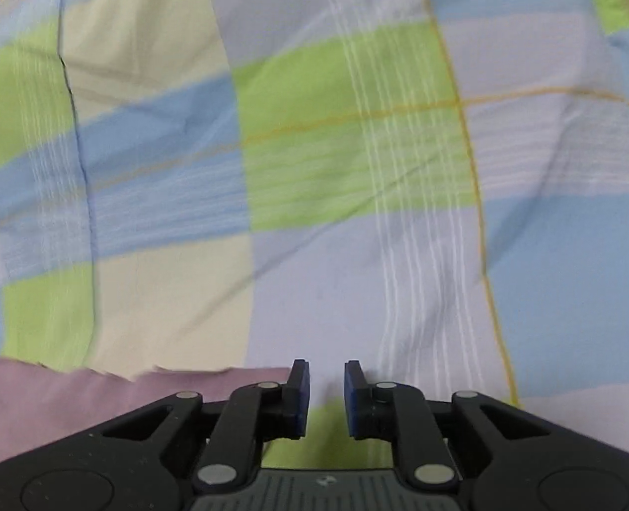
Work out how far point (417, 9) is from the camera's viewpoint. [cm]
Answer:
around 23 cm
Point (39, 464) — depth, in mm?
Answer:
around 47 mm
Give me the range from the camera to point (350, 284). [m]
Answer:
around 0.25 m
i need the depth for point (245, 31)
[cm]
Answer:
around 27 cm
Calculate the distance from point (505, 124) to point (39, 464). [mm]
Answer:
around 285 mm
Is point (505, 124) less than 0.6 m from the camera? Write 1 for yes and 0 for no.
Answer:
1
